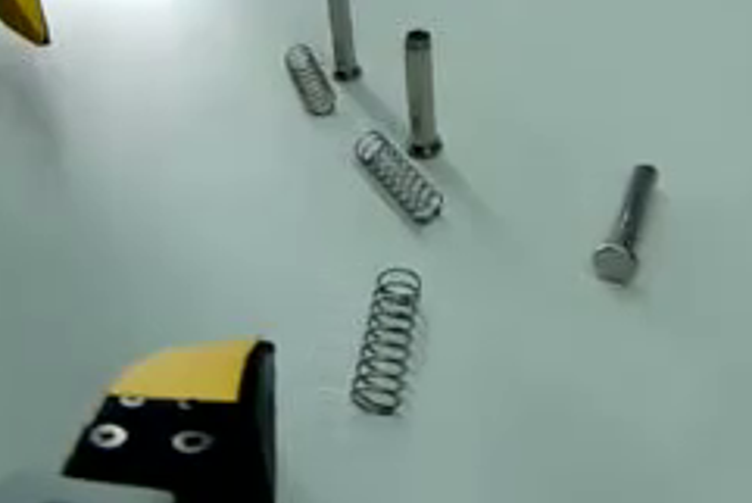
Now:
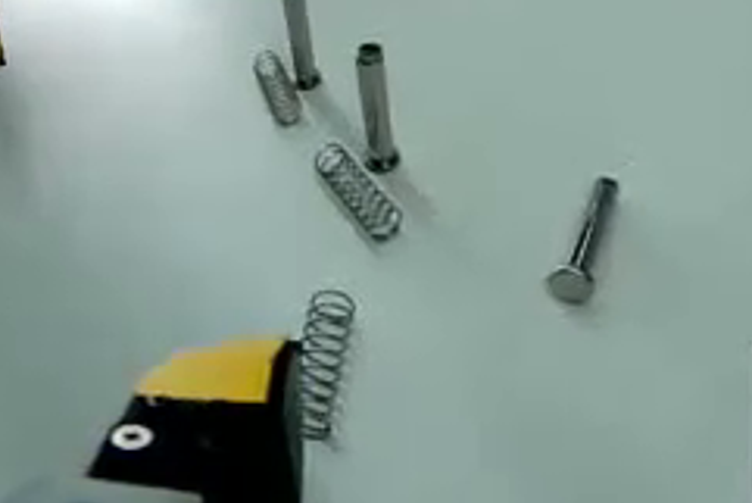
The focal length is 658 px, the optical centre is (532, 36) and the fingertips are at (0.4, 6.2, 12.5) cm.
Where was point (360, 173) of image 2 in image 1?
[401, 159]
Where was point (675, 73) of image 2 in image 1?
[704, 72]
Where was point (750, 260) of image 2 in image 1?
out of view
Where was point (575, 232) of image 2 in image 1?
[617, 215]
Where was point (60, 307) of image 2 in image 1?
[90, 291]
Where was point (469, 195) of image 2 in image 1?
[509, 181]
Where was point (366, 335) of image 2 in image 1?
[426, 314]
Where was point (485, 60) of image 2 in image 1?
[521, 56]
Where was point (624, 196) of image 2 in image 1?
[661, 183]
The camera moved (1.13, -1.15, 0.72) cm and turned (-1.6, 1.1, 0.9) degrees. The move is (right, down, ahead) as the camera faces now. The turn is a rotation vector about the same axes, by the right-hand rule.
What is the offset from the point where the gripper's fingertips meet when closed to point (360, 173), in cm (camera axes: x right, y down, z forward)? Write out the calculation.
Same point in image 1: (401, 159)
Lens distortion: too large to triangulate
Depth by eye ≈ 27.2 cm
Right of the camera ≈ -7.4 cm
Down from the camera ≈ 5.9 cm
Offset = (right, down, depth) - fingertips = (-7.4, 5.9, 27.2) - (0.4, 6.2, 12.5) = (-7.8, -0.3, 14.7) cm
Would the fingertips close on that exact spot? no
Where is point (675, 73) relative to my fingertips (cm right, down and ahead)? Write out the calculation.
Same point in image 1: (704, 72)
Lens distortion: small
With the camera's turn undone = (704, 72) rotated by (1.6, -1.1, -0.9) degrees = (691, 51)
Parallax in y = 51 - 73 = -22 px
Pixels from centre = 51 - 36 = 15 px
Depth = (focal length · move down - pixels from centre · move ahead) / parallax = (658 · (-1.15) - 15 · 0.72) / (-22) = (-756.7 - 10.8) / (-22) = -767.5 / (-22) = 34.9 cm
Right of the camera = (x - centre x) · depth / focal length = (675 - 532) · 34.9 / 658 = 7.6 cm
Down from the camera = (y - centre y) · depth / focal length = (73 - 36) · 34.9 / 658 = 2.0 cm
Offset = (right, down, depth) - fingertips = (7.6, 2.0, 34.9) - (0.4, 6.2, 12.5) = (7.2, -4.2, 22.4) cm
Would the fingertips close on that exact spot? no
